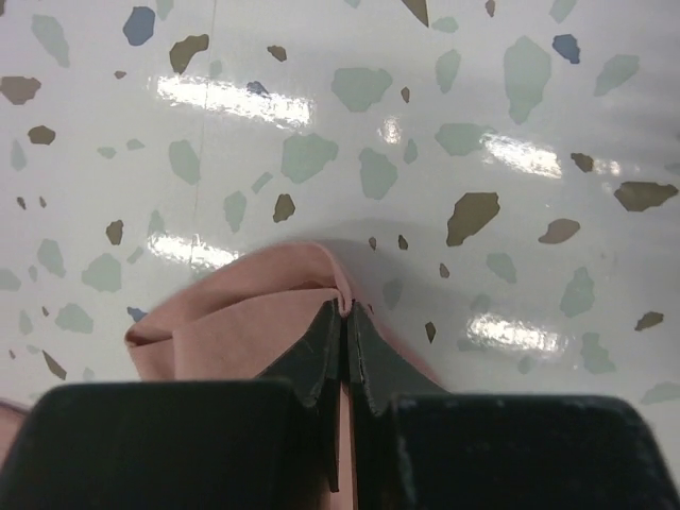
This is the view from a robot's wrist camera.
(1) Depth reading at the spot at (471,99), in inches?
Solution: 5.8
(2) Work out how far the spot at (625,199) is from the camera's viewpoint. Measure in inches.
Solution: 5.7
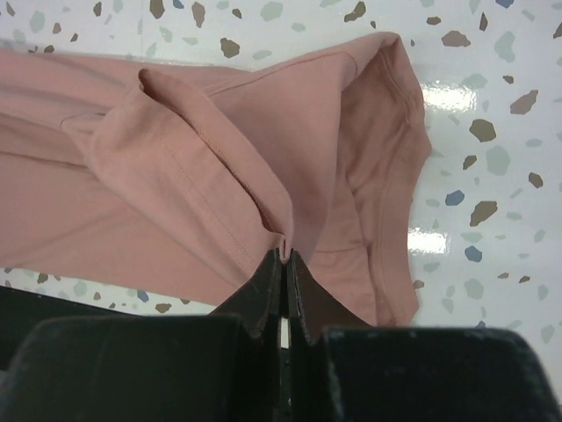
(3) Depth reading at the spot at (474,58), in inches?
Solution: 10.4
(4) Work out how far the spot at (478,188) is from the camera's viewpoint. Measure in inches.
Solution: 11.1
